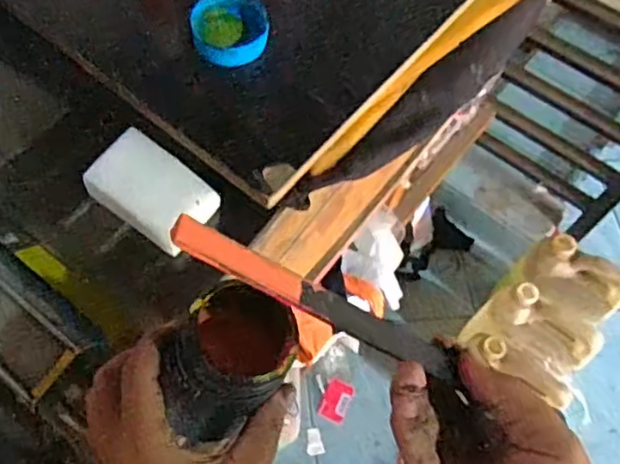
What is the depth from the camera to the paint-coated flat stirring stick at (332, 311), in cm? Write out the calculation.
Edge pixels: (172, 228), (458, 373)
True size across the line of sight ≈ 14.1 cm
Size in the image = √((458 - 172)² + (373 - 228)²) = 321 px
Focal length ≈ 660 px
Depth = focal length × true size / size in the image = 660 × 14.1 / 321 = 29.0 cm
